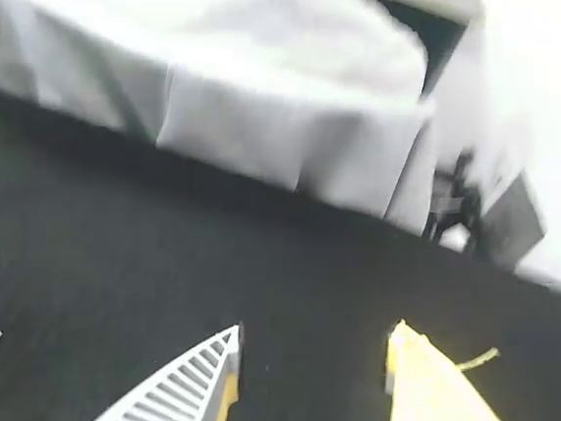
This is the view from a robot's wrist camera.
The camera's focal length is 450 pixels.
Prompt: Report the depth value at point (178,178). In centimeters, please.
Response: 42.2cm

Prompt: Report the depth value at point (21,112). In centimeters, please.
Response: 41.3cm

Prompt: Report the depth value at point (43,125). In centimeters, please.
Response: 41.2cm

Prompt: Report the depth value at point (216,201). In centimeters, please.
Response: 41.9cm

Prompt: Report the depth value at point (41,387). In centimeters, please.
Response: 28.8cm

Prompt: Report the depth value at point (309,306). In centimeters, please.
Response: 38.1cm

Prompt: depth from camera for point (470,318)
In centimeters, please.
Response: 42.0cm

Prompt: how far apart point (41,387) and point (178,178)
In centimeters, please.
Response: 20.4cm

